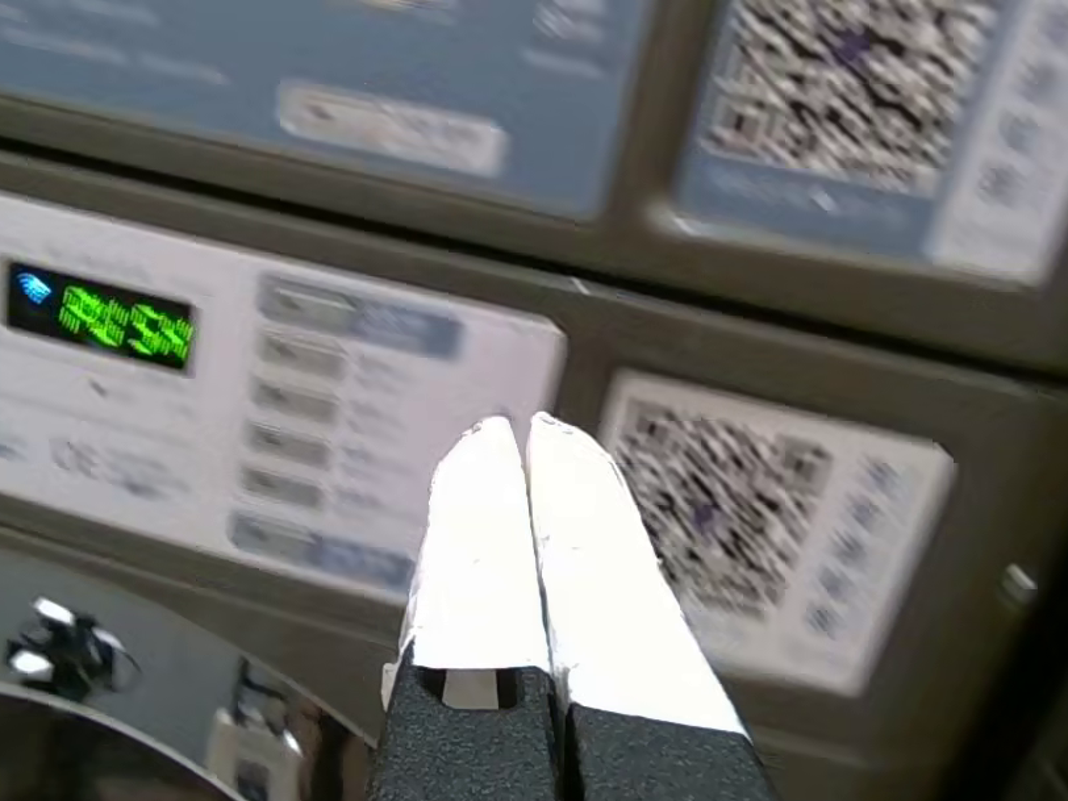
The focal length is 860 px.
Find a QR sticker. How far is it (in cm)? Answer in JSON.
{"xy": [849, 74], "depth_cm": 22.4}
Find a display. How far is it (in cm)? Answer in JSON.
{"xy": [76, 311], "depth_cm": 28.4}
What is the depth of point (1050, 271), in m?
0.234
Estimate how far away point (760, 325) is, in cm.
24.9
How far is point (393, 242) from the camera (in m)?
0.258
